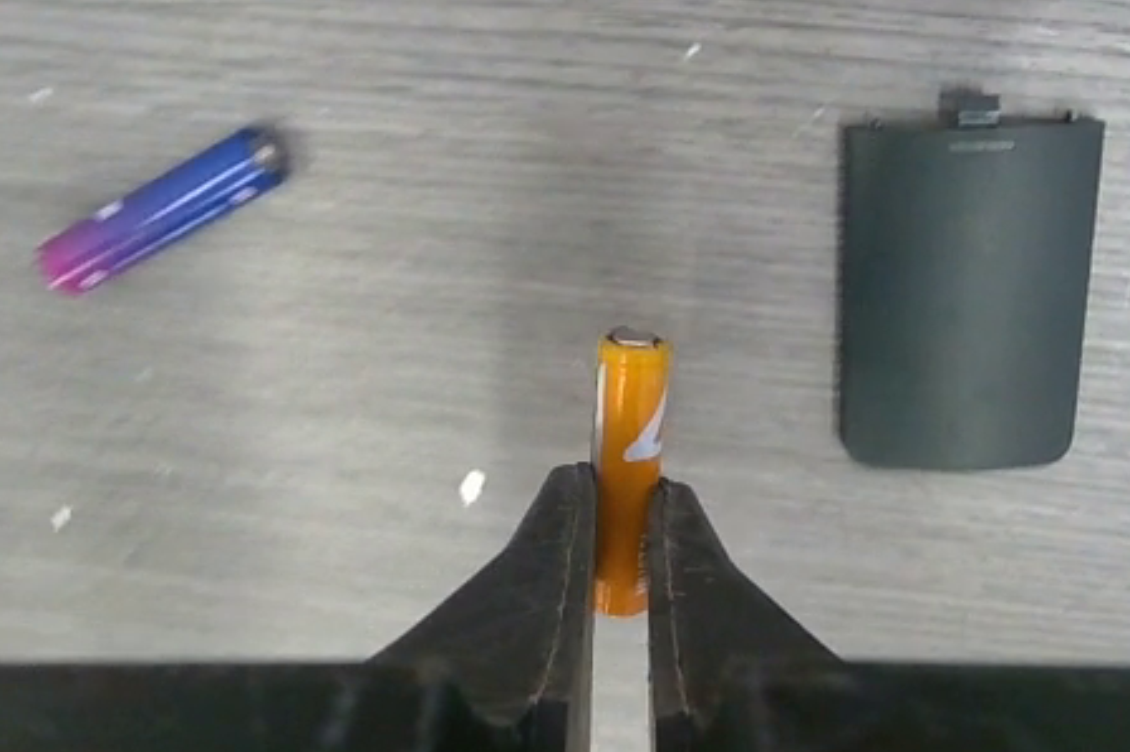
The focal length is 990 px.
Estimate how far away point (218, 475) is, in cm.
18.0
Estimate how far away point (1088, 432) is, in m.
0.166
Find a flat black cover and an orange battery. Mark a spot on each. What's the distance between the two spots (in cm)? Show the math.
Flat black cover: pixel (964, 288), depth ~ 15.4 cm
Orange battery: pixel (634, 437), depth ~ 13.5 cm
Offset across the image ~ 5.6 cm
Depth offset = 15.4 - 13.5 = 1.9 cm
Distance = sqrt(offset across the image**2 + depth offset**2) = sqrt(5.6**2 + 1.9**2) = 5.9 cm
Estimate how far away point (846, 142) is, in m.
0.152
